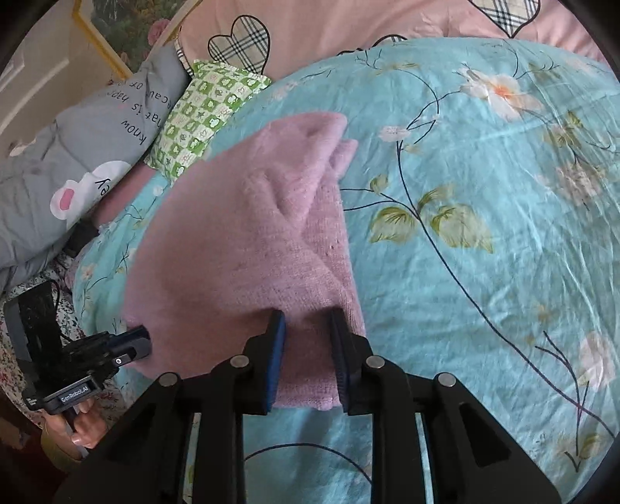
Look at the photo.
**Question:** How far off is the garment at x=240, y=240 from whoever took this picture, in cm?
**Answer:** 14.8 centimetres

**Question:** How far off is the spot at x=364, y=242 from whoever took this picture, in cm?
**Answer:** 15.5 centimetres

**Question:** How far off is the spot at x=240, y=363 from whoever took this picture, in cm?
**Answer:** 7.6 centimetres

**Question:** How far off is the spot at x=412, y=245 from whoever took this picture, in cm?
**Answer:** 13.7 centimetres

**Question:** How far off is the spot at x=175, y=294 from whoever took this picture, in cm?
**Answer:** 16.4 centimetres

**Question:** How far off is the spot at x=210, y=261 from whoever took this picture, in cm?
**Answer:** 15.5 centimetres

